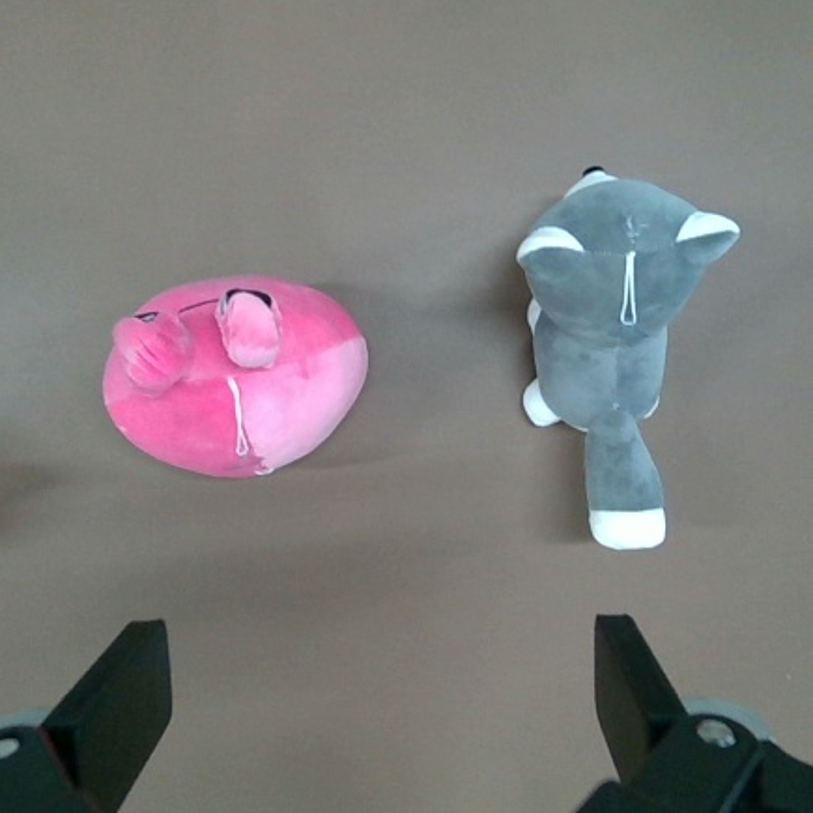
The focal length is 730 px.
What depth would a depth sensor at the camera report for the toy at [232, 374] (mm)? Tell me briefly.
Approximately 457 mm.
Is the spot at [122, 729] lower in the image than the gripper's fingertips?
Yes.
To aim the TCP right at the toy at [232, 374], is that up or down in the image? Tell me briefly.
Camera frame says up.
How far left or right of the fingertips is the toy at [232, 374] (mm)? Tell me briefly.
That's 111 mm to the left.
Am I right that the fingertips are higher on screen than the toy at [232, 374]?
No.
